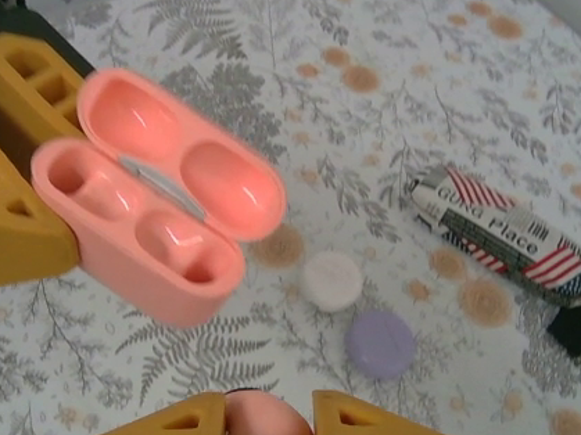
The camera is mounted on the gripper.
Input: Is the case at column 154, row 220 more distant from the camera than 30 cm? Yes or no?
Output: No.
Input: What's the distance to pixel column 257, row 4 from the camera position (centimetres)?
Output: Estimated at 62.8 cm.
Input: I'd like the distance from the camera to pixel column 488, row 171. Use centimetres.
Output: Depth: 51.9 cm.
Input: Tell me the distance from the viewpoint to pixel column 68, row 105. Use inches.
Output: Depth: 5.9 in.
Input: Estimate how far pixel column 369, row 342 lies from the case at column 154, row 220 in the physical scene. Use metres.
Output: Looks like 0.284 m.
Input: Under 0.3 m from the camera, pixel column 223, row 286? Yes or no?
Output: Yes.
